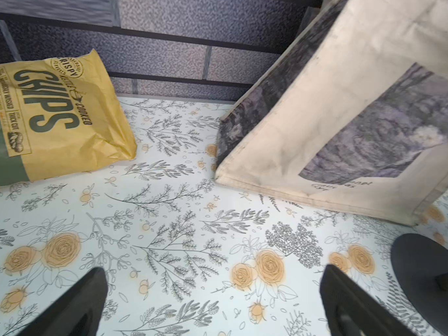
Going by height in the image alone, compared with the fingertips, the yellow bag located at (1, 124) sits higher.
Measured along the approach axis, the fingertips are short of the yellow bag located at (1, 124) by 18.0 centimetres.
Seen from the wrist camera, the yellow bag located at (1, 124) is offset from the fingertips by 24.5 centimetres to the left.
